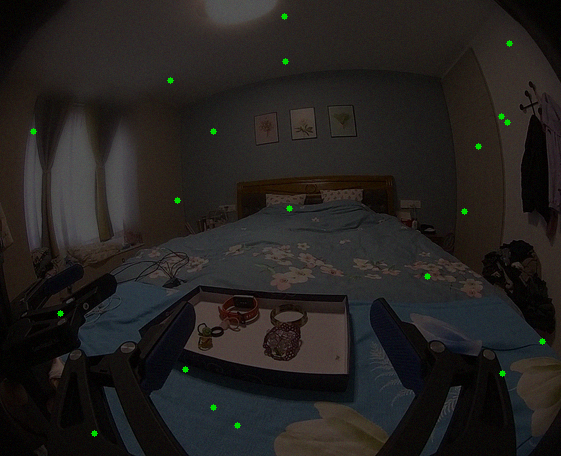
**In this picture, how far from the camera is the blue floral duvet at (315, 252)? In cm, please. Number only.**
97.4

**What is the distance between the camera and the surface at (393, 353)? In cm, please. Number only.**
7.8

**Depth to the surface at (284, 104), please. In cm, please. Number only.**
221.2

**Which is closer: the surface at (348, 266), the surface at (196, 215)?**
surface at (348, 266)

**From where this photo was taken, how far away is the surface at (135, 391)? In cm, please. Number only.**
4.1

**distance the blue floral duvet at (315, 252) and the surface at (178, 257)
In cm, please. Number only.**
72.5

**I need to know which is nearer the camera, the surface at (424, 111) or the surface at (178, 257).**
surface at (178, 257)

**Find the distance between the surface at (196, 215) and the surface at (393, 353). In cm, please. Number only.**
313.5

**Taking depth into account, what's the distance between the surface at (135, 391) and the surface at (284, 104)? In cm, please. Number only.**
276.7

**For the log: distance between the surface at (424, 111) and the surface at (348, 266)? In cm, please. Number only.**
232.1

